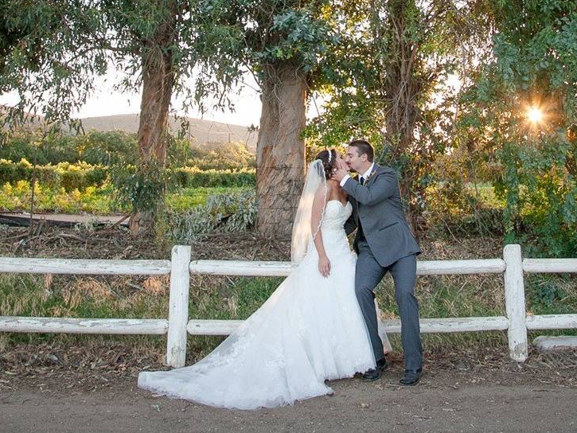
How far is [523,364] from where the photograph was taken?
6.12 m

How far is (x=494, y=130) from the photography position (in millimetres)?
8584

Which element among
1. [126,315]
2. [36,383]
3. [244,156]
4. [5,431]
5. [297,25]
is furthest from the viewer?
[244,156]

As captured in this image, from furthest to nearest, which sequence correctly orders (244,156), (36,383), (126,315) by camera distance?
(244,156), (126,315), (36,383)

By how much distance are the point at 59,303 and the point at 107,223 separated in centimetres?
473

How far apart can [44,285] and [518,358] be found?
219 inches

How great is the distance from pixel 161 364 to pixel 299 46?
5280 mm

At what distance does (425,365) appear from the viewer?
620cm

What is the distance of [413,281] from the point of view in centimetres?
569

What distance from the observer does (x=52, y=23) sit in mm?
9808

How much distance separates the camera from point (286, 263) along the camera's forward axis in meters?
6.15

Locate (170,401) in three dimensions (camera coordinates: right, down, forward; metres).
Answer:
(-0.89, 1.40, 5.23)

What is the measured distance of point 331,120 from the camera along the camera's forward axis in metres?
10.9

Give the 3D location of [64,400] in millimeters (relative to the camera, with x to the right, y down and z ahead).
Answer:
(-1711, 1405, 5291)

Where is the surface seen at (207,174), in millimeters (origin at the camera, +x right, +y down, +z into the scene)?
(-3855, -1989, 32641)

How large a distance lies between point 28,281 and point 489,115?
6142 mm

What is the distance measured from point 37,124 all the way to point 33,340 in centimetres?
531

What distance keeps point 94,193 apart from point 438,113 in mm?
16802

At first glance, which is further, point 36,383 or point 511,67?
point 511,67

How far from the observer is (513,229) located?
33.1ft

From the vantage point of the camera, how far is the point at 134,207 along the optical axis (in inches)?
411

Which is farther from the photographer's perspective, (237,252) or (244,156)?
(244,156)

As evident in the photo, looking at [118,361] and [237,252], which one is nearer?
[118,361]
